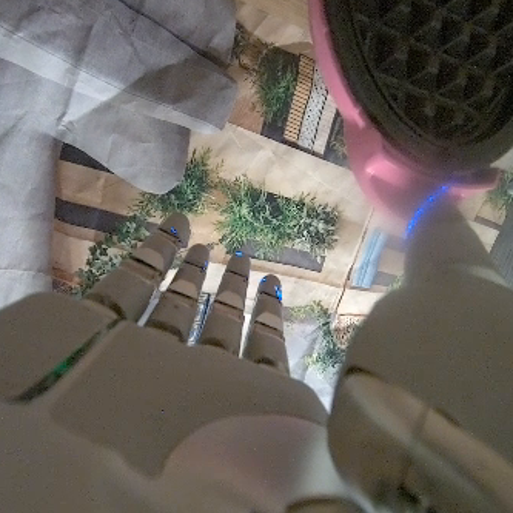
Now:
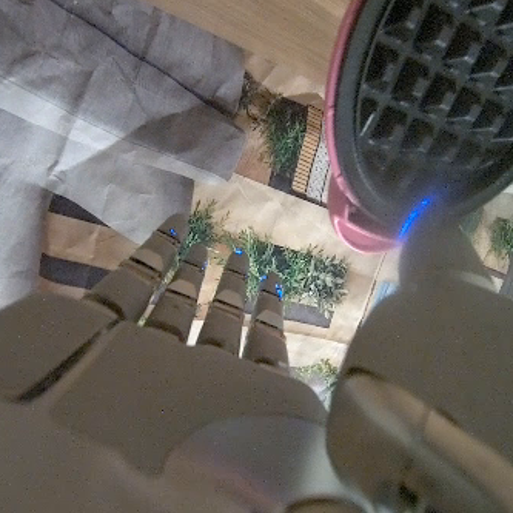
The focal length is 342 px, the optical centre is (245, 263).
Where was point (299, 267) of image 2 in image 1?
[292, 214]
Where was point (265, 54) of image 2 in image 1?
[257, 4]
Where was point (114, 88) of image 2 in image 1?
[113, 41]
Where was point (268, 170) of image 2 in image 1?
[261, 119]
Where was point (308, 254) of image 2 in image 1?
[301, 202]
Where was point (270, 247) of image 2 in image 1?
[264, 194]
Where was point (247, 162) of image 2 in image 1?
[239, 111]
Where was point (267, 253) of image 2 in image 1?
[261, 199]
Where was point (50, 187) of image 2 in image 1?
[59, 136]
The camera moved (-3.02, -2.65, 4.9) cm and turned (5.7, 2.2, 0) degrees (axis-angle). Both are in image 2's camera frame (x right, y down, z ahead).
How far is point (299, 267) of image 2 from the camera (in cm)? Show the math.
Same point in image 1: (292, 214)
Lens distortion: small
With the camera's turn undone = (292, 214) rotated by (-5.7, -2.2, 0) degrees = (278, 248)
Shift in x = 278 - 299 = -21 px
Pixels from centre = 278 - 245 = 33 px
Depth = (focal length * move right - pixels from centre * move ahead) / shift = (342 * (-3.02) - 33 * 4.9) / (-21) = (-1032.84 - 161.7) / (-21) = -1194.54 / (-21) = 56.9 cm
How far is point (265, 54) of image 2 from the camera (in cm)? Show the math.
Same point in image 1: (257, 4)
Lens distortion: small, but non-square pixels can throw off triangulation
Estimated depth ≈ 45.8 cm
